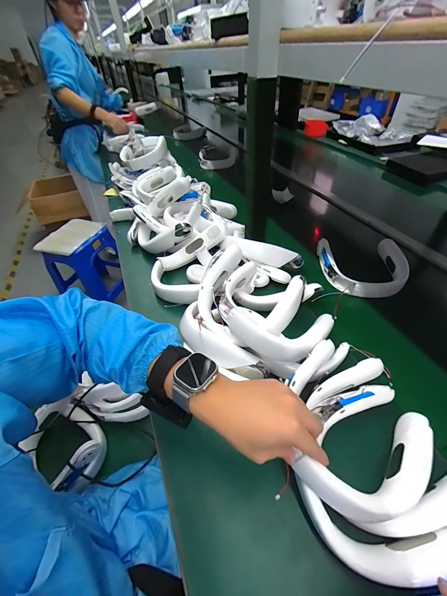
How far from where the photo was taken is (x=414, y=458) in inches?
12.76

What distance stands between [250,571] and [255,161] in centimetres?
67.2

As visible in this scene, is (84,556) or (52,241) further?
(52,241)

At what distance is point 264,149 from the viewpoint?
1.761ft

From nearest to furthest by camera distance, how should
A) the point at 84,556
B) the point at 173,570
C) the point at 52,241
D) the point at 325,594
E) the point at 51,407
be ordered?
1. the point at 84,556
2. the point at 325,594
3. the point at 173,570
4. the point at 51,407
5. the point at 52,241

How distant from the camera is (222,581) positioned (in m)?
0.299

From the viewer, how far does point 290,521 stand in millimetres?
335

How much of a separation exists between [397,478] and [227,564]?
231 mm

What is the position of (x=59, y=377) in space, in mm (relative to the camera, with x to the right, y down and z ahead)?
(-189, 92, 293)

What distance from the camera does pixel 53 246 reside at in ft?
4.631

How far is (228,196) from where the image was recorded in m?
1.270

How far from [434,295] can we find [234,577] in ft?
4.583

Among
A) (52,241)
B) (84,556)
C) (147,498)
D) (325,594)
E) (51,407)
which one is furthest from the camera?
(52,241)

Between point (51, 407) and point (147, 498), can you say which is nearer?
point (147, 498)

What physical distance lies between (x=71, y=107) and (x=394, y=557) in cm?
223.2

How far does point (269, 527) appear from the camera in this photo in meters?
0.334

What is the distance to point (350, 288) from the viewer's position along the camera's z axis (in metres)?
0.612

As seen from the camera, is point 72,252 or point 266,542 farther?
point 72,252

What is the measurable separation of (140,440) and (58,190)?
2425mm

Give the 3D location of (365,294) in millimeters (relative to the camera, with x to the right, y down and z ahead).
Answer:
(342, -8, 613)

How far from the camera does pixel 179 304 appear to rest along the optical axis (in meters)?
0.619

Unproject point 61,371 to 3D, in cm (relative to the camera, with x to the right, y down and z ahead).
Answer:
(-18.9, 8.5, 29.6)

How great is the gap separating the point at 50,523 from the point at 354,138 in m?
1.845
